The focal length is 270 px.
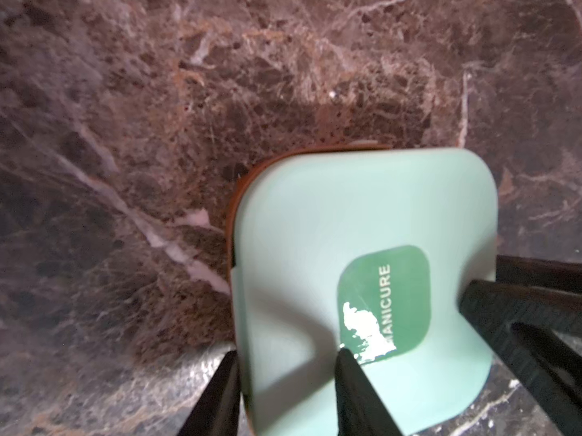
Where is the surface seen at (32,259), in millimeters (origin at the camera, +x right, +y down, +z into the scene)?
(-84, 12, 87)

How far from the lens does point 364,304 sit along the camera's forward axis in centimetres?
9.2

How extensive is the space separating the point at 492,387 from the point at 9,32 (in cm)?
26.6

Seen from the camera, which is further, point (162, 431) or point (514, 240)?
point (514, 240)

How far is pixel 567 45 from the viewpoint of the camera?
153mm

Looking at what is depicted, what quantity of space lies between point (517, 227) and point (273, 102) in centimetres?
15.4

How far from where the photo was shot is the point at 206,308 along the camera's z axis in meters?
0.107

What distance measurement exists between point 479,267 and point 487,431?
0.130 metres

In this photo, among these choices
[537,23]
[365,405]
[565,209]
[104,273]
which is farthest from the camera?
[565,209]

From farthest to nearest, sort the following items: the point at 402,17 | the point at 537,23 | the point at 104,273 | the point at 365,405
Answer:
1. the point at 537,23
2. the point at 402,17
3. the point at 104,273
4. the point at 365,405

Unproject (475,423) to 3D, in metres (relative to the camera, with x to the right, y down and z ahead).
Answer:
(0.109, 0.114, 0.165)

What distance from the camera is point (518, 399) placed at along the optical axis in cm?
17.6

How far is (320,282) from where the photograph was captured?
85 mm

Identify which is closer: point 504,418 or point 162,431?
point 162,431

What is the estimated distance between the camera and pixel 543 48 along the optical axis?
0.147 meters

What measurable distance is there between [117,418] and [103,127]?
0.325 feet

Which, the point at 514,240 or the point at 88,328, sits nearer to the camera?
the point at 88,328

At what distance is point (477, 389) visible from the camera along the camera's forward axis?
0.116 meters

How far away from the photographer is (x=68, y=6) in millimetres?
81

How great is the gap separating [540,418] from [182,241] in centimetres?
25.2

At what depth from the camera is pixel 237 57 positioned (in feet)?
0.324

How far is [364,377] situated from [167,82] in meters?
0.109

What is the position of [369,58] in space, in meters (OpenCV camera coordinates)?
(0.033, -0.064, 0.116)
